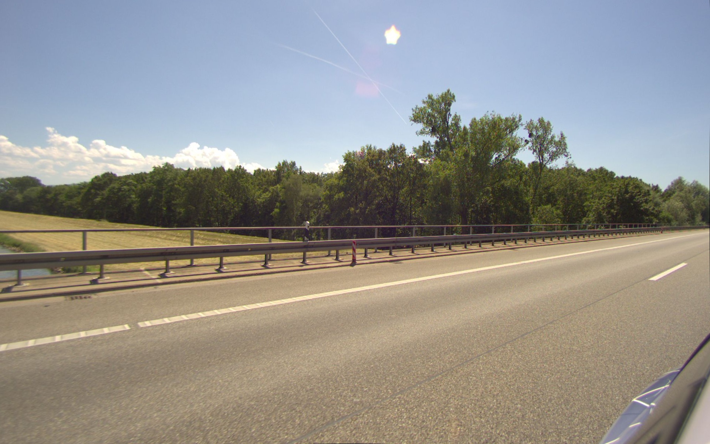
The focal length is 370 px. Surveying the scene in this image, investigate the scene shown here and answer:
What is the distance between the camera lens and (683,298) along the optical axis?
6.92 m

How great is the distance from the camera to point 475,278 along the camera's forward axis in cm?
899

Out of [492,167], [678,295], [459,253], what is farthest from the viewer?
[492,167]

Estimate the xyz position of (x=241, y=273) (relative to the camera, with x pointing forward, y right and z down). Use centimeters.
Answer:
(917, -272, 134)

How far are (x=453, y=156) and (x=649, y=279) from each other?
60.8 metres

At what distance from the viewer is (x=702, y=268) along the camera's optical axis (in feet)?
36.2

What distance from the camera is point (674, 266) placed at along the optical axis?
1135cm

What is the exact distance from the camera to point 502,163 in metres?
66.2

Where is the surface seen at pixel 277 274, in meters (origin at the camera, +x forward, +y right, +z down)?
(9.55, -1.89, 1.42)

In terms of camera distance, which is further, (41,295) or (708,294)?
(708,294)

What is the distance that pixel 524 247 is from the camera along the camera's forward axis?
1900 centimetres

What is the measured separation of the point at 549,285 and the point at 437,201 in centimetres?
7302

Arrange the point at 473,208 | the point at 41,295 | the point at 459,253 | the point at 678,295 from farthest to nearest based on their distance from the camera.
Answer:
the point at 473,208 → the point at 459,253 → the point at 678,295 → the point at 41,295

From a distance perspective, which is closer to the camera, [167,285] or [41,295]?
[41,295]

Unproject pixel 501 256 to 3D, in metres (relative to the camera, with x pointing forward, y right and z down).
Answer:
(14.48, 5.98, 1.47)

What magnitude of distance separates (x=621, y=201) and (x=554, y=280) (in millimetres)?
72363

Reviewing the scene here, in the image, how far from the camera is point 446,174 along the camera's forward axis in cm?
6331

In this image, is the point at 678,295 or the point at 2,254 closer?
the point at 2,254

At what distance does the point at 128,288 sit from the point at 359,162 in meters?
73.5

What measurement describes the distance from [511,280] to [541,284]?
68cm

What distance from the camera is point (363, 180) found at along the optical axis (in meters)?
78.8

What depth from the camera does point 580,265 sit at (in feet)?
38.3

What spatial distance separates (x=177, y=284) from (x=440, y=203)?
75571 millimetres
